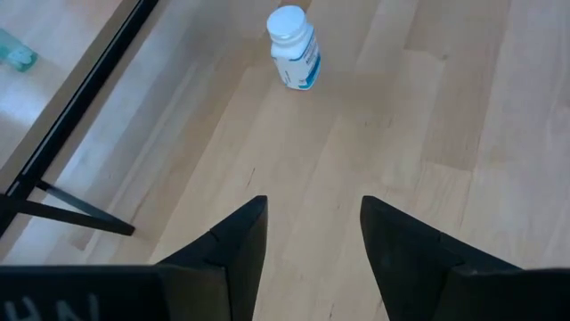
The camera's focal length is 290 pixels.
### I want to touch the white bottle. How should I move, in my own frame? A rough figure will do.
0 cm to the left; 6 cm up; 24 cm forward

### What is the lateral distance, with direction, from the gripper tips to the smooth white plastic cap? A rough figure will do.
1 cm to the left

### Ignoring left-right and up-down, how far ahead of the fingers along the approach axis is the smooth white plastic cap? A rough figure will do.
approx. 22 cm

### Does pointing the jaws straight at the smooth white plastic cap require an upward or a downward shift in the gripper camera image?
up

